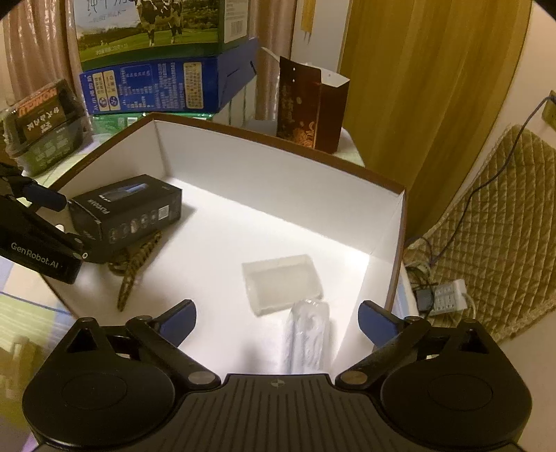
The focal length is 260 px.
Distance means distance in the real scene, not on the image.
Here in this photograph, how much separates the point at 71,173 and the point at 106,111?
0.685 feet

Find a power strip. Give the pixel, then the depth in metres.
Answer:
(448, 297), 0.519 metres

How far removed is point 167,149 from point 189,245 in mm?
152

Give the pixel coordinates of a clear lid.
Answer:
(281,285)

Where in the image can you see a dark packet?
(45, 125)

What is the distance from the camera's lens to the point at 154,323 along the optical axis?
0.089 metres

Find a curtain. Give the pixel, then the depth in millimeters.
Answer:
(417,87), 450 millimeters

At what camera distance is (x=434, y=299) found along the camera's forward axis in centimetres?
57.0

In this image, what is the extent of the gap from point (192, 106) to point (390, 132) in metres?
0.458

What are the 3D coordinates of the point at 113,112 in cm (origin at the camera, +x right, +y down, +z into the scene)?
(-28.5, -22.3, 34.6)

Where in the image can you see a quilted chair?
[504,216]

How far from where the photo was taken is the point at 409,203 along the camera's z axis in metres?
0.745

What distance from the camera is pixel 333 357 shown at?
0.235 metres

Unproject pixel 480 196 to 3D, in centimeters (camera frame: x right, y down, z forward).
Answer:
(54.3, -11.7, 53.0)

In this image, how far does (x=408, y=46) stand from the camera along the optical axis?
37.4cm

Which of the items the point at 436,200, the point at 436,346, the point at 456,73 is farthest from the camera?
the point at 436,200

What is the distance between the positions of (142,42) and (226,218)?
290 mm

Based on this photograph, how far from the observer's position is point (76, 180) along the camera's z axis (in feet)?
0.752

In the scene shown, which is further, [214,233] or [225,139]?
[214,233]

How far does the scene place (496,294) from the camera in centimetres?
45.7

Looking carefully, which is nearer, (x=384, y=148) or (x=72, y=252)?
(x=72, y=252)

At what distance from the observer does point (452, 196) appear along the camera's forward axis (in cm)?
72.7
